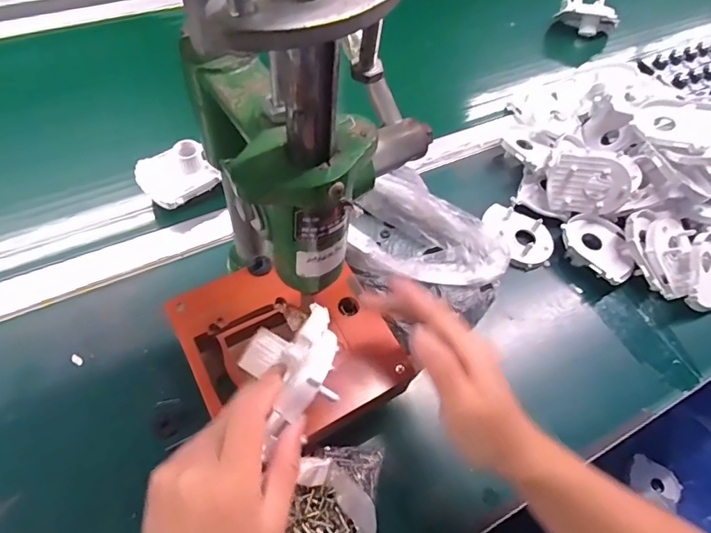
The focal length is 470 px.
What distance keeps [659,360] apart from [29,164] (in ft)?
4.401

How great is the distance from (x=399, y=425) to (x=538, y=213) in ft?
0.959

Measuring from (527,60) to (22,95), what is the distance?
1.103m

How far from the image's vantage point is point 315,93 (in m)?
0.184

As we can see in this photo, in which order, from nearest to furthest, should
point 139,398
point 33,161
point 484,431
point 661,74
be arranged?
point 484,431
point 139,398
point 661,74
point 33,161

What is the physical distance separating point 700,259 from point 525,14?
51.7 cm

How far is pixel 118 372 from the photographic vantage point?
1.385ft

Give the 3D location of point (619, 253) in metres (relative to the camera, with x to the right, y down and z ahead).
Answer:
(0.289, -0.015, 0.516)

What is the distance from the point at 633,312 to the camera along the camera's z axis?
0.497 metres

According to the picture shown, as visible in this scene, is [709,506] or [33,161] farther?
[33,161]

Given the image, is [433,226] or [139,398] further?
[433,226]

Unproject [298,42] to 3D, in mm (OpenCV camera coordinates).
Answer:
(-19, -74, 154)

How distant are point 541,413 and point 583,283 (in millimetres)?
163

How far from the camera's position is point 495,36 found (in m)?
0.827

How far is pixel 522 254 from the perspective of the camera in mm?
518

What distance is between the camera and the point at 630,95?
626 millimetres

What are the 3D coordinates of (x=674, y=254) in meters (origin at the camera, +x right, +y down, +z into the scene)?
(0.334, -0.013, 0.493)

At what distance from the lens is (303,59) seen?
0.174m

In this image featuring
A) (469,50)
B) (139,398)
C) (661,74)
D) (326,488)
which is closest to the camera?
(326,488)

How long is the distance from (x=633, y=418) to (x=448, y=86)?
2.235ft

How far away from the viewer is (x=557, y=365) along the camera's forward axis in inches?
18.02

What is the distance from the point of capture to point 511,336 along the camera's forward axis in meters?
0.473

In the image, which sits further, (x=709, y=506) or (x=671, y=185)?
(x=709, y=506)
